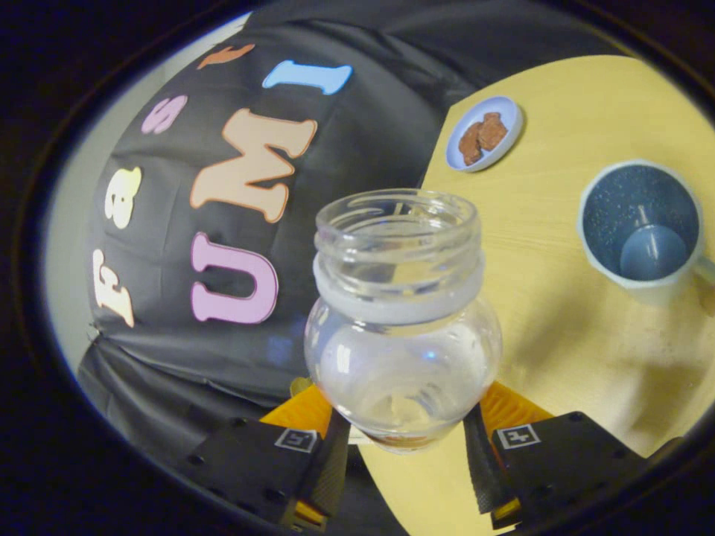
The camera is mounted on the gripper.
Q: Can you tell how far the point at 392,144 is from the camera? Roughly is fine.
A: About 0.63 meters
Q: Does the point at 499,312 or the point at 563,266 sit farther from the camera?
A: The point at 499,312
Q: What's the depth of the point at 501,161 in this frame? Roughly is fine.
A: About 0.30 meters
Q: Please identify which of the point at 516,237 and the point at 619,270 is nearest the camera.
A: The point at 619,270
Q: In this picture, how far from the camera is the point at 497,261? Roughly is fine.
A: About 0.27 meters
Q: Taking depth into account, what's the distance between the point at 499,312 and the point at 563,266? Roughly is fine.
A: About 0.10 meters
Q: Any idea how far the point at 497,261 is from the point at 392,144? Roughly is fine.
A: About 0.55 meters
